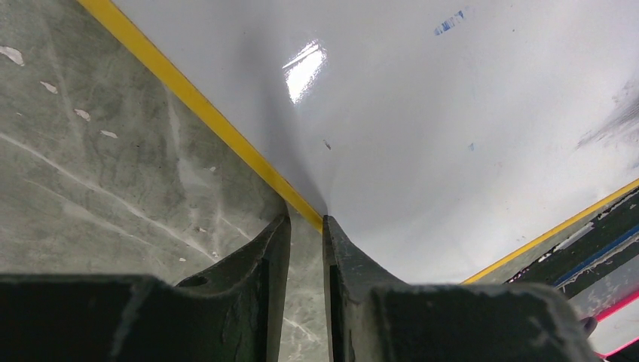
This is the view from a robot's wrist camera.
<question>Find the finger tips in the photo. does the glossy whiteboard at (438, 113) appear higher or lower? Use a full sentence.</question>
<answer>In the photo, the glossy whiteboard at (438, 113) appears higher than the finger tips.</answer>
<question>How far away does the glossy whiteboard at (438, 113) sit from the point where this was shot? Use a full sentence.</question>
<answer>The glossy whiteboard lies at roughly 13.6 cm from the camera.</answer>
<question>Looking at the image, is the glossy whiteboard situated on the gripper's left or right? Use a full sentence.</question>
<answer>To line up with the glossy whiteboard, the gripper must shift right.</answer>
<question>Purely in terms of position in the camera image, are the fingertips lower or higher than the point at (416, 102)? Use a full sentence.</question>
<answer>In the camera image, the fingertips appear lower than the point at (416, 102).</answer>
